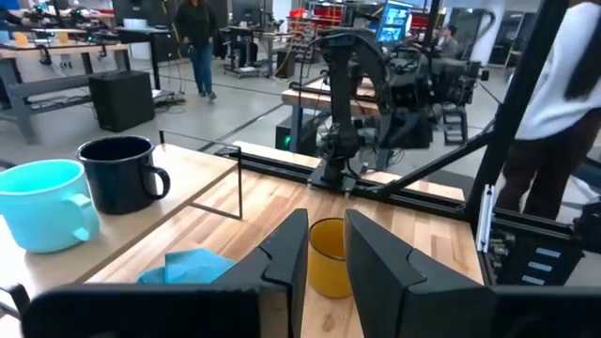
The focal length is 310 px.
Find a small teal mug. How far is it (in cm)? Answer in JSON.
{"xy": [42, 204], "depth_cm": 32.7}
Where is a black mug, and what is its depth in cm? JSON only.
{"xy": [119, 174], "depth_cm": 41.3}
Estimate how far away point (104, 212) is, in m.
0.44
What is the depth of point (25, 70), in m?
3.13
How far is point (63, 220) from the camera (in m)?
0.35
